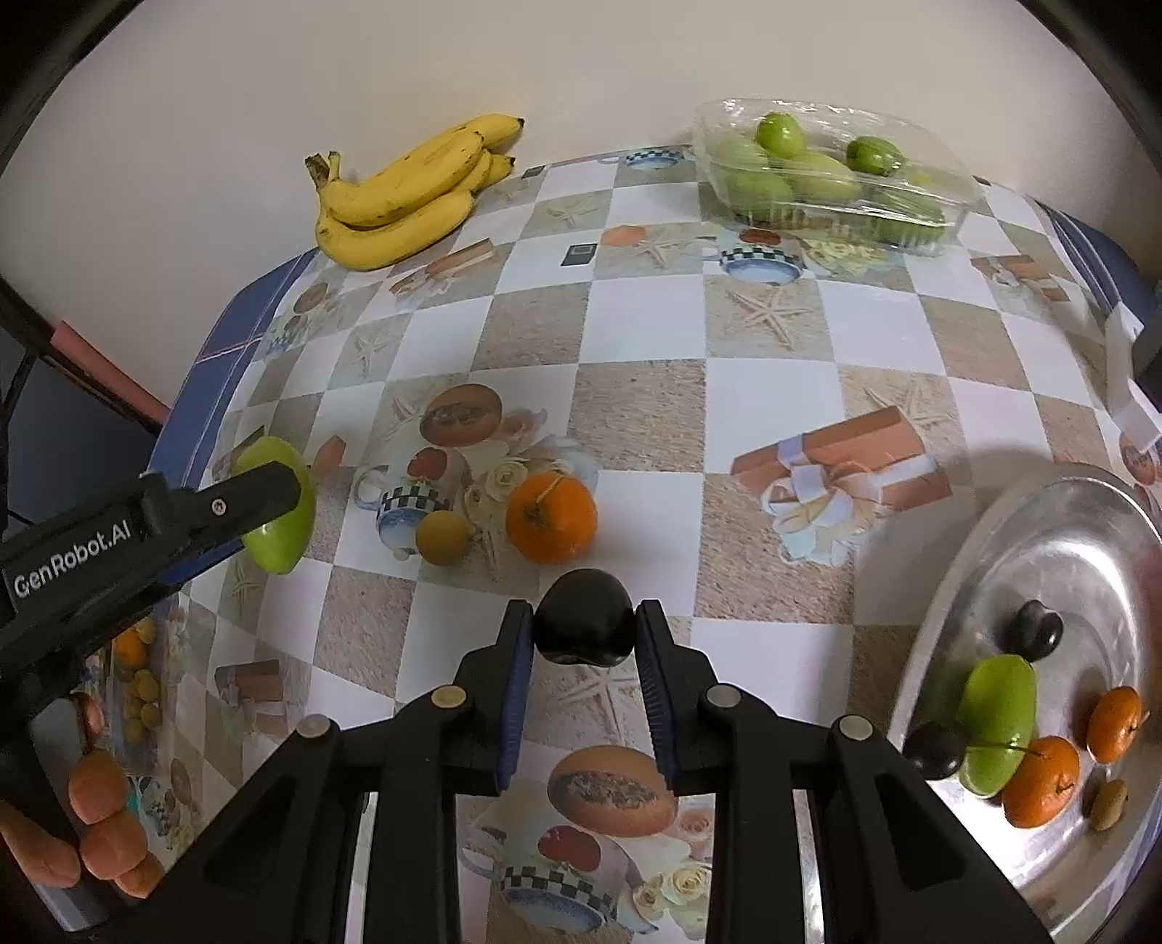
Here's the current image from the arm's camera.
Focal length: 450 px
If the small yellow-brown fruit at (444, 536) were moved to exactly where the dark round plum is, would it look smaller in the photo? no
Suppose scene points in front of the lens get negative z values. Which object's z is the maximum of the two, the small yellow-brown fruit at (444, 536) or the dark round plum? the dark round plum
